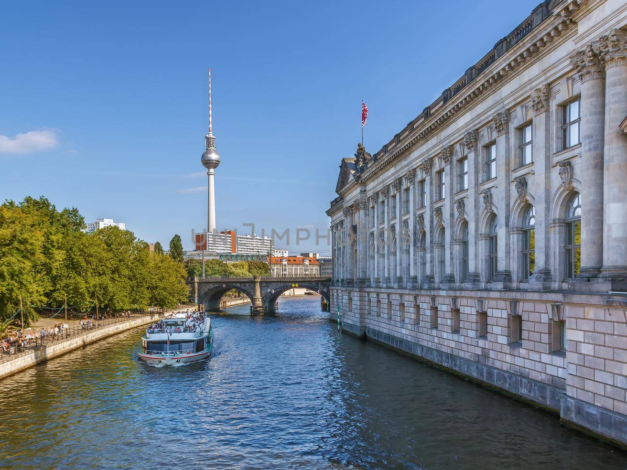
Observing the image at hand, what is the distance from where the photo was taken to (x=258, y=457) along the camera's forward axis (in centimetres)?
2354

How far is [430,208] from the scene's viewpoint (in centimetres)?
4714

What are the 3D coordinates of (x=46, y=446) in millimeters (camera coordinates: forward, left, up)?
(24609, 12863, -10214)

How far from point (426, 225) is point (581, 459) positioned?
95.9 feet

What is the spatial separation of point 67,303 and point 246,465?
56.2 meters

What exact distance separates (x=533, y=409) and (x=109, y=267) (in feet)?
209

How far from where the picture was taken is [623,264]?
2211 cm

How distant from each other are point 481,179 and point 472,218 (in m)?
2.96

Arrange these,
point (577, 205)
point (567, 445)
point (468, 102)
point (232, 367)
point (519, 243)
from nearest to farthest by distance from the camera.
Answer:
1. point (567, 445)
2. point (577, 205)
3. point (519, 243)
4. point (468, 102)
5. point (232, 367)

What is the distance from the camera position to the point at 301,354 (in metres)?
53.7

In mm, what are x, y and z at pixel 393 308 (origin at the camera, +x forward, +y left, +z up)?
(55475, -8478, -7827)

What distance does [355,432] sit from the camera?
1044 inches

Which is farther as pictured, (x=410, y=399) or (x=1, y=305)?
(x=1, y=305)

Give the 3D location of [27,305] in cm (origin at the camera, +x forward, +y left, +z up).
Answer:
(5295, 2964, -737)

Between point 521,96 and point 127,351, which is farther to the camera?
point 127,351

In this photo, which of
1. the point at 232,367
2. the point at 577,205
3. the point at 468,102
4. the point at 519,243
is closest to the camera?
the point at 577,205

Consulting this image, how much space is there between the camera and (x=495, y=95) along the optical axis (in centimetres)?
3549

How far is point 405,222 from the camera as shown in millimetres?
54592

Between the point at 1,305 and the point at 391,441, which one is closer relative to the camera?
the point at 391,441

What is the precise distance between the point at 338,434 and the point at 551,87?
22306 mm

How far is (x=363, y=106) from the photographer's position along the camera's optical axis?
2813 inches

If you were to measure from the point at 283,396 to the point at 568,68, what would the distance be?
85.8 feet

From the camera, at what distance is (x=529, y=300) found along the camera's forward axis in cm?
2986
